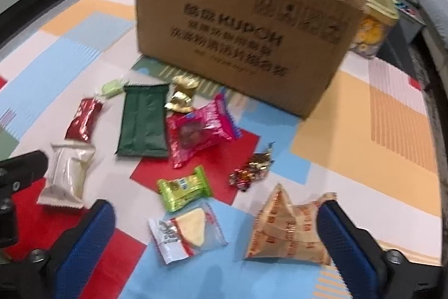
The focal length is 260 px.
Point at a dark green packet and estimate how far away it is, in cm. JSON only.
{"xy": [143, 114], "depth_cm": 26.2}
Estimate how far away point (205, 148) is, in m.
0.259
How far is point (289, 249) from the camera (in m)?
0.184
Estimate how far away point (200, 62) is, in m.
0.290
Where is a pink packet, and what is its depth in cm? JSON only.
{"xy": [208, 125], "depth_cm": 22.7}
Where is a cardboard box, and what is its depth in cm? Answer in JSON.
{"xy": [259, 18], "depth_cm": 21.6}
